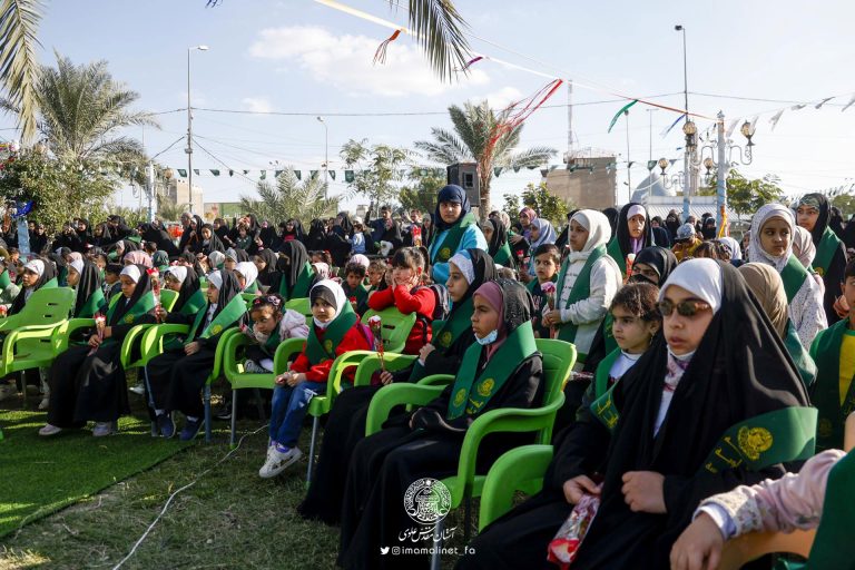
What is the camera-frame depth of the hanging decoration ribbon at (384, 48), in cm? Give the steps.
Edges: (395, 29), (376, 64)
Real size across the line of sight ≈ 34.7 cm
Size in the image = √((395 − 376)² + (64 − 29)²) = 40 px
Focal length ≈ 720 px
Distance = focal length × real size ÷ size in the image = 720 × 34.7 ÷ 40 = 624.6 cm
